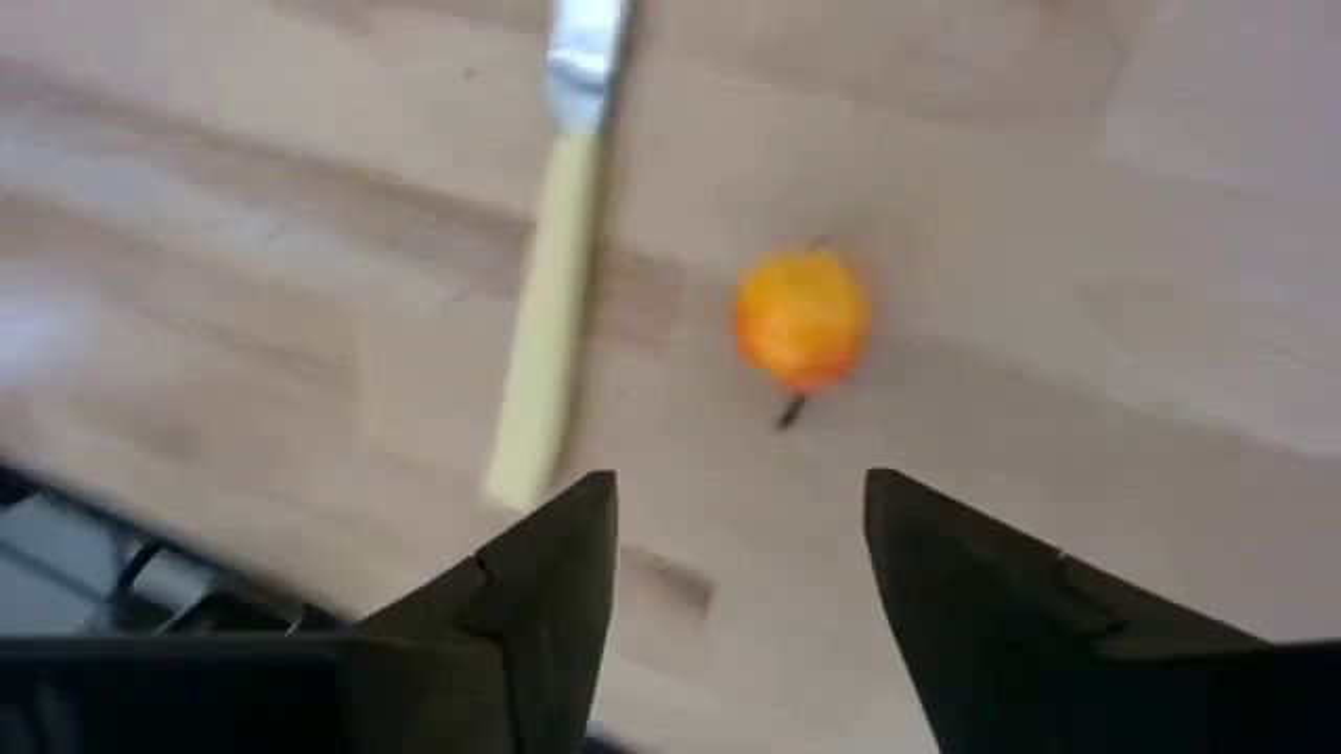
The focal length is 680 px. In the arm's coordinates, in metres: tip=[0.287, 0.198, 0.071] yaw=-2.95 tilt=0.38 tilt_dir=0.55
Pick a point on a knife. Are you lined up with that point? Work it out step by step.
Knife: at (583, 38)
Spot straight below the gripper: (796, 370)
Gap right in the picture: about -0.060 m
Gap up in the picture: about 0.065 m
Picture right, in the arm's axes = (cos(yaw), sin(yaw)) = (cos(-2.95), sin(-2.95)) = (-0.982, -0.190)
Picture up, in the arm's axes = (-sin(yaw), cos(yaw)) = (0.190, -0.982)
Move = gap right * picture right + gap up * picture up = -0.060 * (-0.982, -0.190) + 0.065 * (0.190, -0.982) = (0.071, -0.052) m
Target = tip + move = (0.287, 0.198) + (0.071, -0.052) = (0.358, 0.146) m
Length of the move = sqrt(0.071^2 + (-0.052)^2) = 0.088 m
Lined up (within 0.02 m)? 0.088 >= 0.02, so no
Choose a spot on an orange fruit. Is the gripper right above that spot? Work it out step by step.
Orange fruit: at (803, 311)
Spot straight below the gripper: (796, 370)
Gap right in the picture: about 0.000 m
Gap up in the picture: about 0.013 m
Picture right, in the arm's axes = (cos(yaw), sin(yaw)) = (cos(-2.95), sin(-2.95)) = (-0.982, -0.190)
Picture up, in the arm's axes = (-sin(yaw), cos(yaw)) = (0.190, -0.982)
Move = gap right * picture right + gap up * picture up = 0.000 * (-0.982, -0.190) + 0.013 * (0.190, -0.982) = (0.002, -0.013) m
Target = tip + move = (0.287, 0.198) + (0.002, -0.013) = (0.289, 0.185) m
Length of the move = sqrt(0.002^2 + (-0.013)^2) = 0.013 m
Lined up (within 0.02 m)? 0.013 < 0.02, so yes
